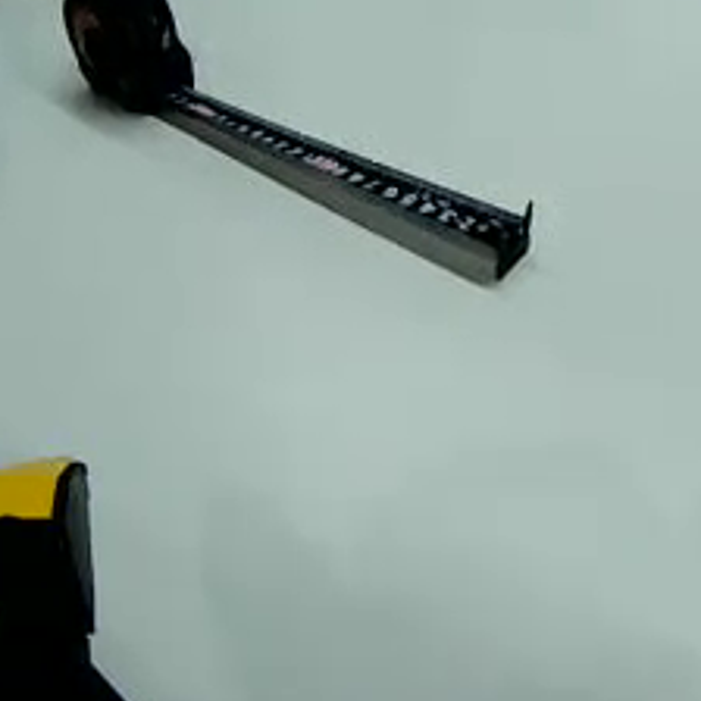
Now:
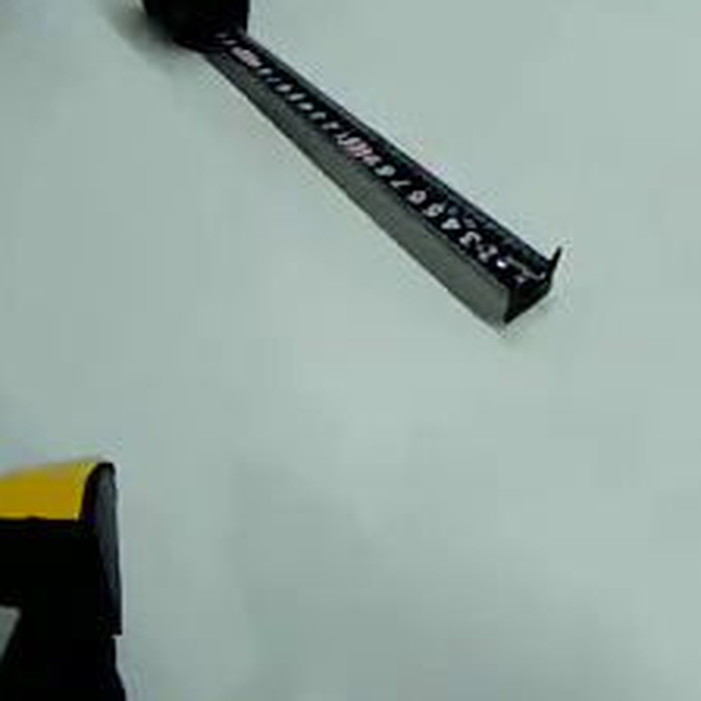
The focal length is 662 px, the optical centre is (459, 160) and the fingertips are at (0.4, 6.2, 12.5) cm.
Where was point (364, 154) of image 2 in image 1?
[332, 168]
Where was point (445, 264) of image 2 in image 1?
[428, 243]
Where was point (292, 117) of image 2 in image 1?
[256, 152]
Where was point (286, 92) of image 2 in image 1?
[245, 132]
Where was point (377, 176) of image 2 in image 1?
[348, 184]
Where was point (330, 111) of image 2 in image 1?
[290, 139]
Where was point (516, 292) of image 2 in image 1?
[502, 250]
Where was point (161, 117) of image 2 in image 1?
[124, 177]
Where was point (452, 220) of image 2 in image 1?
[427, 204]
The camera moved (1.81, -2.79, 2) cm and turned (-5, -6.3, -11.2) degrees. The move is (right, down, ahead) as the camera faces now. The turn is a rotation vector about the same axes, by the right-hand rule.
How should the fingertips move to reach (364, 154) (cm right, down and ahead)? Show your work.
Match in image 1: (332, 168)
Lens distortion: small
Without the rotation = (332, 168) rotated by (5, 6.3, 11.2) degrees = (412, 93)
Disparity in y = 93 - 154 = -61 px
Pixels from centre = 93 - 160 = -67 px
Depth = (focal length * move down - pixels from centre * move ahead) / disparity = (662 * (-2.79) - (-67) * 2) / (-61) = (-1846.98 - (-134)) / (-61) = -1712.98 / (-61) = 28.1 cm
Right of the camera = (x - centre x) * depth / focal length = (364 - 459) * 28.1 / 662 = -4.0 cm
Down from the camera = (y - centre y) * depth / focal length = (154 - 160) * 28.1 / 662 = -0.3 cm
Offset = (right, down, depth) - fingertips = (-4.0, -0.3, 28.1) - (0.4, 6.2, 12.5) = (-4.4, -6.5, 15.6) cm
Would the fingertips close on that exact spot? no
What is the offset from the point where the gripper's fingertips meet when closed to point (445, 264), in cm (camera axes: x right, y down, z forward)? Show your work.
Match in image 1: (428, 243)
Lens distortion: small
Without the rotation = (428, 243) rotated by (5, 6.3, 11.2) degrees = (491, 185)
Disparity in y = 185 - 264 = -79 px
Pixels from centre = 185 - 160 = 25 px
Depth = (focal length * move down - pixels from centre * move ahead) / disparity = (662 * (-2.79) - 25 * 2) / (-79) = (-1846.98 - 50) / (-79) = -1896.98 / (-79) = 24.0 cm
Right of the camera = (x - centre x) * depth / focal length = (445 - 459) * 24.0 / 662 = -0.5 cm
Down from the camera = (y - centre y) * depth / focal length = (264 - 160) * 24.0 / 662 = 3.8 cm
Offset = (right, down, depth) - fingertips = (-0.5, 3.8, 24.0) - (0.4, 6.2, 12.5) = (-0.9, -2.4, 11.5) cm
Would the fingertips close on that exact spot? no
